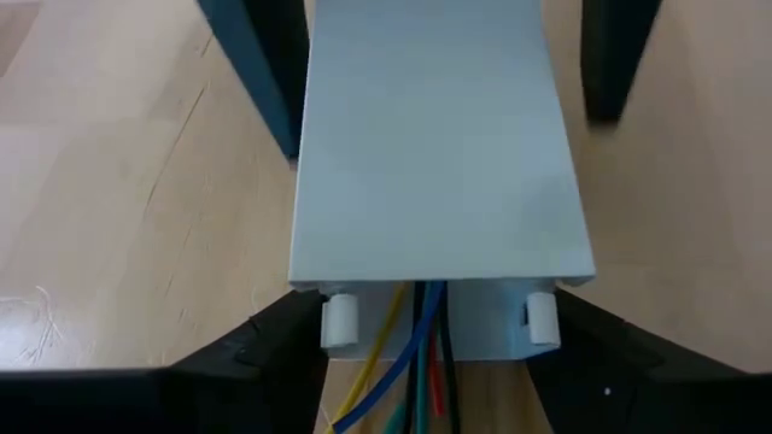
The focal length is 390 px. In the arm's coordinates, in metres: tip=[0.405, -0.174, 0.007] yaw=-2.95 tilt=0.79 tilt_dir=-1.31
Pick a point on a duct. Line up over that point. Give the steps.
Duct: at (436, 157)
Where the gripper would land: (425, 288)
Error right in the image: about 0.002 m
Error up in the image: about 0.011 m
Image right, in the arm's axes = (cos(yaw), sin(yaw)) = (cos(-2.95), sin(-2.95)) = (-0.982, -0.190)
Image up, in the arm's axes = (-sin(yaw), cos(yaw)) = (0.190, -0.982)
Move = error right * image right + error up * image up = 0.002 * (-0.982, -0.190) + 0.011 * (0.190, -0.982) = (0.000, -0.011) m
Goal = tip + move = (0.405, -0.174) + (0.000, -0.011) = (0.405, -0.185) m
Length of the move = sqrt(0.000^2 + (-0.011)^2) = 0.011 m
Already lined up (within 0.02 m)? 0.011 < 0.02, so yes
